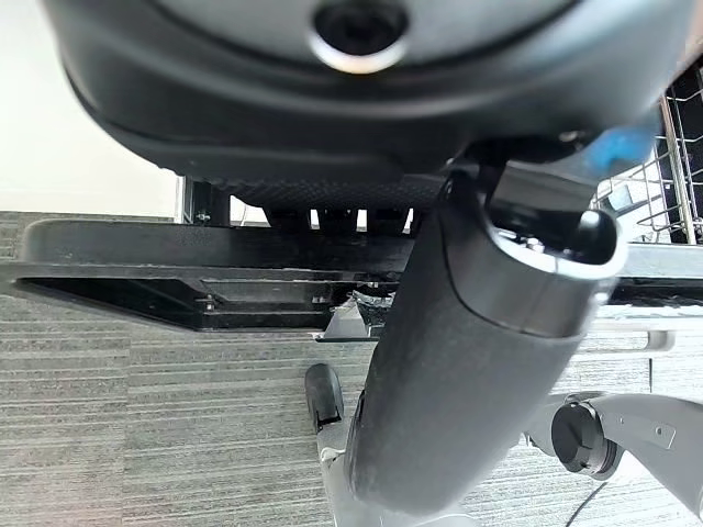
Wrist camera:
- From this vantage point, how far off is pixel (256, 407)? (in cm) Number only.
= 64.1
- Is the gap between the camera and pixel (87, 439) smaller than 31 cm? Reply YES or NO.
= NO
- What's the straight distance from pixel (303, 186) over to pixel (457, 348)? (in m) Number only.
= 0.055
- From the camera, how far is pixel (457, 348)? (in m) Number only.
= 0.064
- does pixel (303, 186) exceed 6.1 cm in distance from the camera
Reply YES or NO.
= YES
